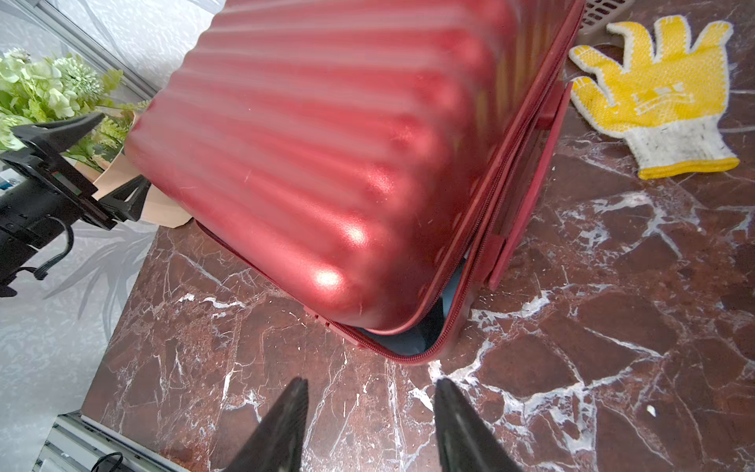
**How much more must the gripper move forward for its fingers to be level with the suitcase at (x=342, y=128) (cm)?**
7.8

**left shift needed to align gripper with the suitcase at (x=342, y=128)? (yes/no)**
Yes

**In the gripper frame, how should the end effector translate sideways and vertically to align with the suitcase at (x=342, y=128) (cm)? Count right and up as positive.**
(-1.4, 7.4)

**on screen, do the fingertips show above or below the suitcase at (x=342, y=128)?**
Below

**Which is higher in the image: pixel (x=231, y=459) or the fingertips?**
The fingertips

